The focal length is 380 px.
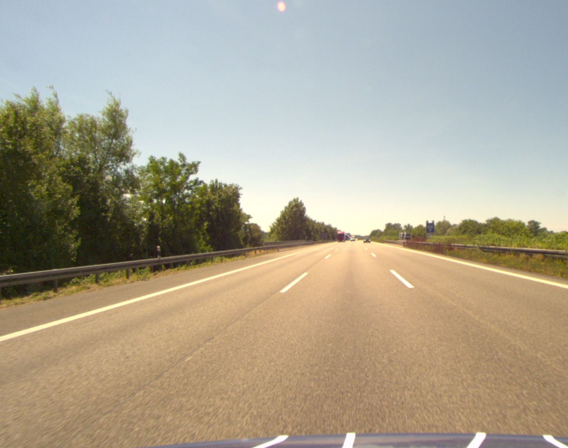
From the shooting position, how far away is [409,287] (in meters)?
11.6

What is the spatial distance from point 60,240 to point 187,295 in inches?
334

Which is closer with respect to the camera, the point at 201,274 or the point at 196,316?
the point at 196,316

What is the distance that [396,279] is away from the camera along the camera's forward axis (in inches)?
535

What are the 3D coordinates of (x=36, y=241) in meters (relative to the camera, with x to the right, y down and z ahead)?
(-9.20, 0.73, 16.73)

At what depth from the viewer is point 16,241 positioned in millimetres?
16209

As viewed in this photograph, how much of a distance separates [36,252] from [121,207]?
7.86m

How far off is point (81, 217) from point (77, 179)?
209cm

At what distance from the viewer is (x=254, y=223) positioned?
2076 inches

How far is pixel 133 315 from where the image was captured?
9.55 meters

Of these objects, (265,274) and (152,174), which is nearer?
(265,274)

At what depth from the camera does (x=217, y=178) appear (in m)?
41.0

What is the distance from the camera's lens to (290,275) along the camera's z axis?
56.0ft

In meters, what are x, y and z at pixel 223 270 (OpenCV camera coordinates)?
(-3.04, 2.58, 21.77)

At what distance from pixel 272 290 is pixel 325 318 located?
4.94 meters

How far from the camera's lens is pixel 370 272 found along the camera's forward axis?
55.0ft

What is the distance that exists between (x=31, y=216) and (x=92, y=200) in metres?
7.19

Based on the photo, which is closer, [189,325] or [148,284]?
[189,325]

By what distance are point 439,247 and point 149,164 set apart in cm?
2440

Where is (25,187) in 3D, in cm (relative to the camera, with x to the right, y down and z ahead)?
(-915, -128, 1610)

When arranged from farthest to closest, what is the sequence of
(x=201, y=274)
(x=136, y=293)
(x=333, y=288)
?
1. (x=201, y=274)
2. (x=136, y=293)
3. (x=333, y=288)

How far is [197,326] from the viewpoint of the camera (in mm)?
7921

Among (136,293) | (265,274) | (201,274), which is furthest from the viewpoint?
(201,274)
